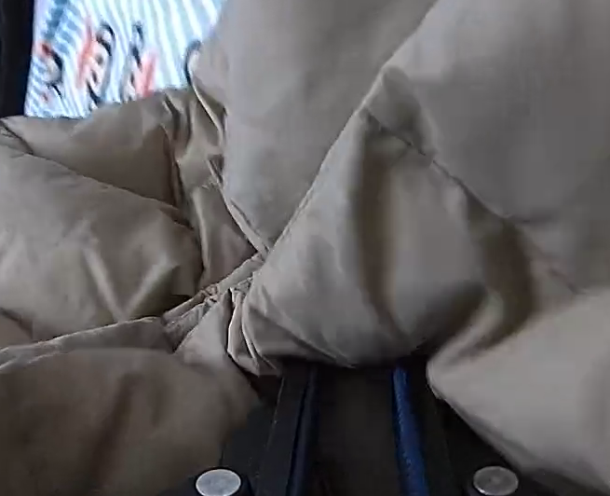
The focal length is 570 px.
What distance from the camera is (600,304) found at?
8.5 cm

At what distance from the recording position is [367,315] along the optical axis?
0.324ft

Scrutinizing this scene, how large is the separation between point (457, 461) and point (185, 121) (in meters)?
0.147

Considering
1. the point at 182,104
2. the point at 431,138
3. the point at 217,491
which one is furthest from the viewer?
the point at 182,104

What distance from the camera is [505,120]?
0.085 metres

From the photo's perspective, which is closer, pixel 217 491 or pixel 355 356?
pixel 217 491

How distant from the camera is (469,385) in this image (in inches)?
3.64

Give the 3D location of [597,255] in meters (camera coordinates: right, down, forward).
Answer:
(0.048, 0.002, 0.086)

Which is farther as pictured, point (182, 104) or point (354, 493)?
point (182, 104)

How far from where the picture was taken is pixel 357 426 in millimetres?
104

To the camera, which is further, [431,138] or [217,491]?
[431,138]

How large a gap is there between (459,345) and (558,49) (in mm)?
52

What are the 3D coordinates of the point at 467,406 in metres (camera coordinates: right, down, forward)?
(0.027, 0.027, 0.092)

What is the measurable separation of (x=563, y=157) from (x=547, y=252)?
1.8cm

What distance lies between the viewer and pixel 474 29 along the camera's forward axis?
83 millimetres

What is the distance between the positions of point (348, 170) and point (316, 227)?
0.038 ft

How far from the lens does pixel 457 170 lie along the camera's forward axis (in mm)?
94

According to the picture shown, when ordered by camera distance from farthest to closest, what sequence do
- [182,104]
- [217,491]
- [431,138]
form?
[182,104]
[431,138]
[217,491]

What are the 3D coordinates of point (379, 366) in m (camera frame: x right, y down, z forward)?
(0.014, 0.023, 0.107)

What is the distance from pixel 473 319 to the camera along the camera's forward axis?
9.5 centimetres

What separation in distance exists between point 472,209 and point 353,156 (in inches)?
0.88

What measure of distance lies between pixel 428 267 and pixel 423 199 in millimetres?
11

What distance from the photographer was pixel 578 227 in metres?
0.085
